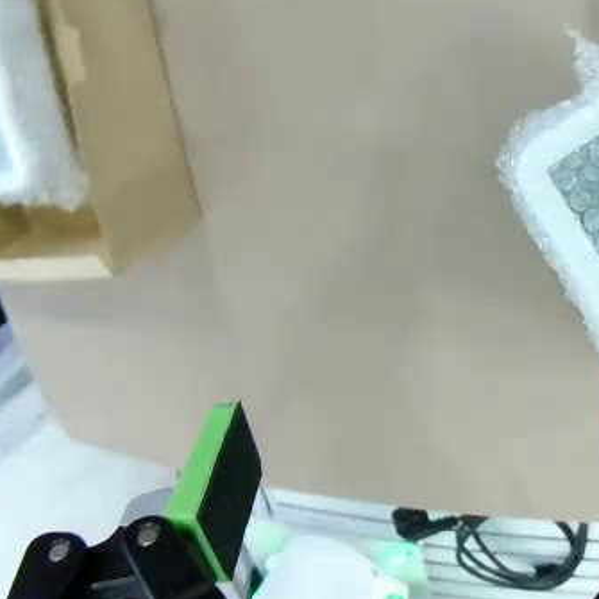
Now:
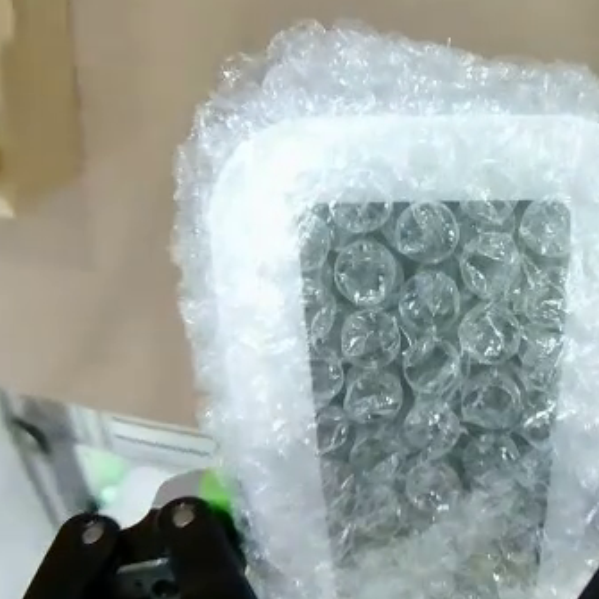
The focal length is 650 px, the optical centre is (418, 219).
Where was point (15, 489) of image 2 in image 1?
hidden
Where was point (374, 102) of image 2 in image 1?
moved
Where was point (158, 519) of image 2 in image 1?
on the gripper
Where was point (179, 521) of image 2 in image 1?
on the gripper
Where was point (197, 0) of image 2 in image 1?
[294, 10]
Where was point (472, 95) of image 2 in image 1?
moved
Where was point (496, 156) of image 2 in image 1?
moved
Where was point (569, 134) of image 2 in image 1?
moved
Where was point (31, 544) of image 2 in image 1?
out of view
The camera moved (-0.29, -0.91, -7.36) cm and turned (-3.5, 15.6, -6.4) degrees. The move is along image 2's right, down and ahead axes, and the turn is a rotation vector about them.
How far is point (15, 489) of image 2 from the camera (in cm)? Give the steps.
Same point in image 1: hidden, so can't triangulate
Estimated depth ≈ 167.1 cm
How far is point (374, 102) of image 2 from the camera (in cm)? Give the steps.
Same point in image 1: it moved, so can't triangulate
Estimated depth ≈ 8.4 cm
